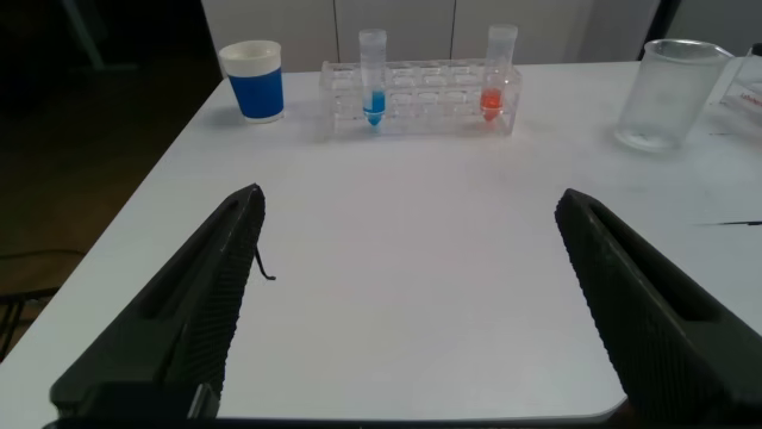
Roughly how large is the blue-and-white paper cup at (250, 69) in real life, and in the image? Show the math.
True size: about 10.7 cm
Opposite edges: (249, 41), (253, 121)
Size in the image = sqrt((253 - 249)^2 + (121 - 41)^2) = 80 px
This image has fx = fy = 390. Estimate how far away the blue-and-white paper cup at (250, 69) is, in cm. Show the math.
Depth = focal length * true size / size in the image = 390 * 10.7 / 80 = 52.2 cm
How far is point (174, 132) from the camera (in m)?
2.084
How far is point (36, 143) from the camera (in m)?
2.050
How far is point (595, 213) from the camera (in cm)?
10.2
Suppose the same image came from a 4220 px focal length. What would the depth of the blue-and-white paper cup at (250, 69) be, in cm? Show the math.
Depth = focal length * true size / size in the image = 4220 * 10.7 / 80 = 564.4 cm
